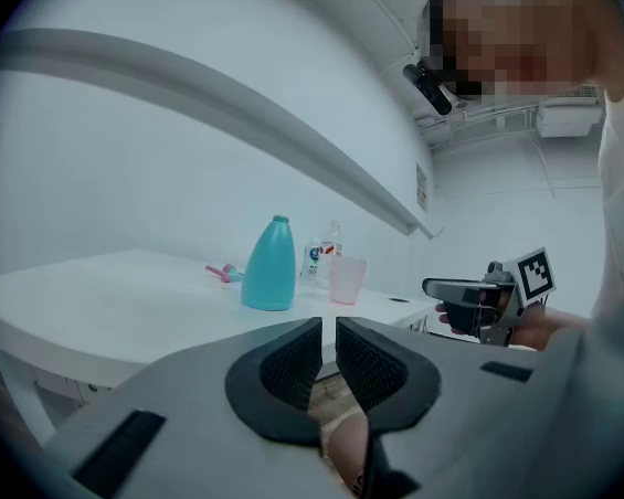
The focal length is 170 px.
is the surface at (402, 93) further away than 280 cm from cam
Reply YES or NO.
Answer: NO
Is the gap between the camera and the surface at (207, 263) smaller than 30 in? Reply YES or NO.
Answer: YES
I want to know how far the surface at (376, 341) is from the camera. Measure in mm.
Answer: Roughly 75 mm from the viewpoint.
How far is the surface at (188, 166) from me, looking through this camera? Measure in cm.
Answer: I'd say 54.5 cm.
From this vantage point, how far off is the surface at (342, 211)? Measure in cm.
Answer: About 106.6 cm from the camera.
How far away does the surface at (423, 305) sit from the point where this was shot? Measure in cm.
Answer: 40.4 cm.
